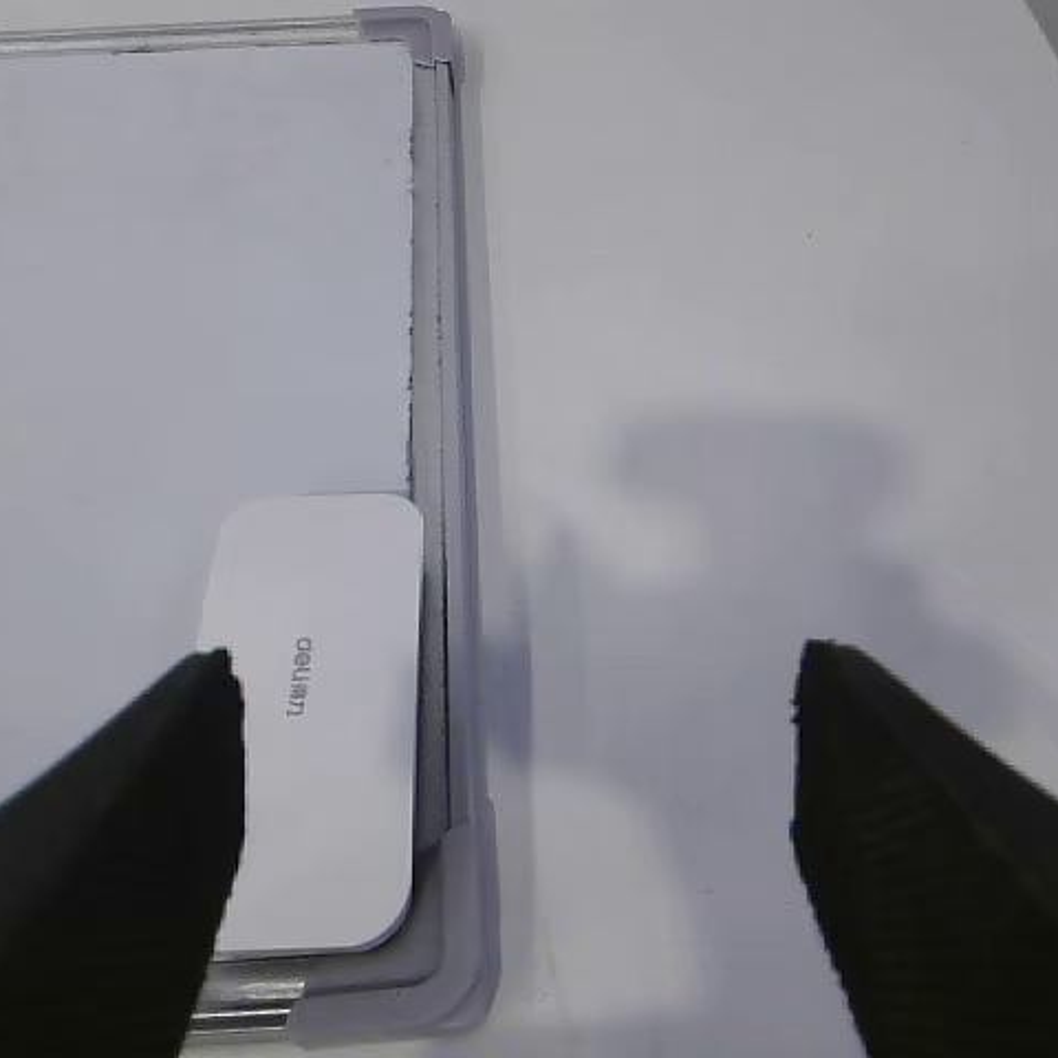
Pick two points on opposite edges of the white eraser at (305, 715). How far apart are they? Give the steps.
Actual size ≈ 13.0 cm
Endpoints: (297, 956), (314, 498)
Size in the image = √((314 - 297)² + (956 - 498)²) = 458 px
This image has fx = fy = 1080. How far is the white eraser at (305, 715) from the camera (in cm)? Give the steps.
Depth = focal length × actual size / size in the image = 1080 × 13.0 / 458 = 30.7 cm
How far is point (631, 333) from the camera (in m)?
0.42
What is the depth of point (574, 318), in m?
0.42
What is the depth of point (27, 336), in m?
0.41
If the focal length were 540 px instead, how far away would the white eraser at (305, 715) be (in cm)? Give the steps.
Depth = focal length × actual size / size in the image = 540 × 13.0 / 458 = 15.3 cm
